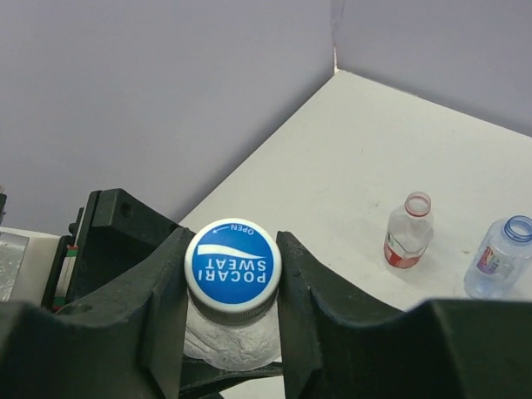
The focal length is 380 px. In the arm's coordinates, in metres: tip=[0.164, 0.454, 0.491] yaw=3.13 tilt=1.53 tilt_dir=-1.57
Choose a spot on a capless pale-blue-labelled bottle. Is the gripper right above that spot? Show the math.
Capless pale-blue-labelled bottle: pixel (502, 255)
Where the gripper would land: below the picture
Gap right in the picture ≈ 0.238 m
Gap up in the picture ≈ 0.132 m
Picture right, in the arm's axes = (cos(yaw), sin(yaw)) = (cos(3.13), sin(3.13)) = (-1.000, 0.012)
Picture up, in the arm's axes = (-sin(yaw), cos(yaw)) = (-0.012, -1.000)
Move = gap right * picture right + gap up * picture up = 0.238 * (-1.000, 0.012) + 0.132 * (-0.012, -1.000) = (-0.240, -0.129) m
New position = tip + move = (0.164, 0.454) + (-0.240, -0.129) = (-0.076, 0.325) m
Length of the move = sqrt((-0.240)^2 + (-0.129)^2) = 0.272 m
Lined up (within 0.02 m)? 0.272 >= 0.02, so no
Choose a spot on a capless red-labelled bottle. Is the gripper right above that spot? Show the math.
Capless red-labelled bottle: pixel (407, 230)
Where the gripper would land: below the picture
Gap right in the picture ≈ 0.149 m
Gap up in the picture ≈ 0.196 m
Picture right, in the arm's axes = (cos(yaw), sin(yaw)) = (cos(3.13), sin(3.13)) = (-1.000, 0.012)
Picture up, in the arm's axes = (-sin(yaw), cos(yaw)) = (-0.012, -1.000)
Move = gap right * picture right + gap up * picture up = 0.149 * (-1.000, 0.012) + 0.196 * (-0.012, -1.000) = (-0.151, -0.194) m
New position = tip + move = (0.164, 0.454) + (-0.151, -0.194) = (0.013, 0.260) m
Length of the move = sqrt((-0.151)^2 + (-0.194)^2) = 0.246 m
Lined up (within 0.02 m)? 0.246 >= 0.02, so no
